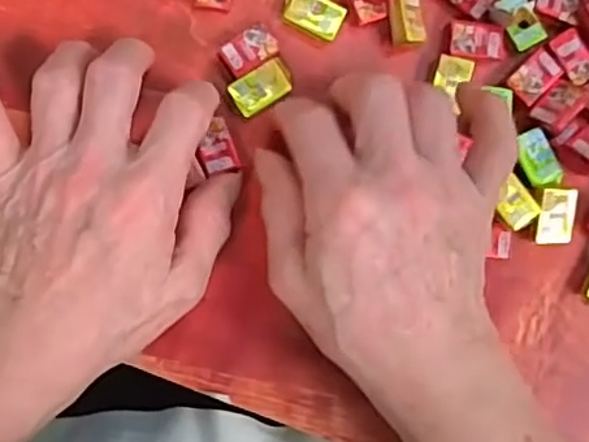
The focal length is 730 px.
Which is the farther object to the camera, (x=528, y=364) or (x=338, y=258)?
(x=528, y=364)

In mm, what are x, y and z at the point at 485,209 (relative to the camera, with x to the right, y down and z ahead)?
(74, -5, 294)

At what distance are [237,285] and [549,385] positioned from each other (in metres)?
0.153

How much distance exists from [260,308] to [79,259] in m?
0.091

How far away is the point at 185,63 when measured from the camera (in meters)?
0.329

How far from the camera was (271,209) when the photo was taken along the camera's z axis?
0.987 ft

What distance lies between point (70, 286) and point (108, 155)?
51 millimetres

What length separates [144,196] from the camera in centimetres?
27.0

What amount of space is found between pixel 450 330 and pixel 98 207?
0.459 feet

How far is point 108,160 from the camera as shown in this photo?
0.894ft

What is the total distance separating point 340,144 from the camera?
0.933 feet

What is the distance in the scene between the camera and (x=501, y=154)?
29.2cm

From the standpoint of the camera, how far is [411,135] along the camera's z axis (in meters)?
0.284

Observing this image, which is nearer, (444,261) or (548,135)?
(444,261)

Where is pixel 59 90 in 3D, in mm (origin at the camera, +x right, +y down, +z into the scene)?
(-91, -50, 275)

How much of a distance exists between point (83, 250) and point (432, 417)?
14.4 cm

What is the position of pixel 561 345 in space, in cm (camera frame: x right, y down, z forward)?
(12.3, 5.8, 35.6)

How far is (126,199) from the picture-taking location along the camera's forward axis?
26.8cm

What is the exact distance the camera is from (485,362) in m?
0.292

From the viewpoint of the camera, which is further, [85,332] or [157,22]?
[157,22]

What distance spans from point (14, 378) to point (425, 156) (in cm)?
17.4
